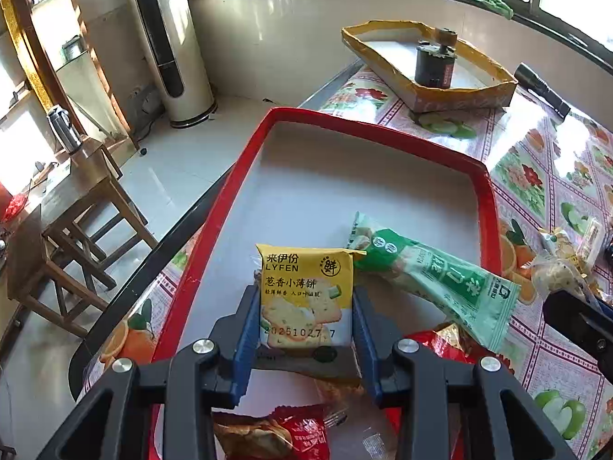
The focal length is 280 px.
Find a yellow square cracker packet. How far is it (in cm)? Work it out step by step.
Pixel: (305, 284)
Opposite edges: (261, 297), (351, 302)
Apparent size = √((351 - 261)² + (302 - 297)²) = 90 px
Actual size ≈ 3.5 cm
Distance from the camera = focal length × actual size / apparent size = 280 × 3.5 / 90 = 10.9 cm
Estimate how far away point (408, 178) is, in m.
0.210
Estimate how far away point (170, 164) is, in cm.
141.9
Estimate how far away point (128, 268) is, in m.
1.018
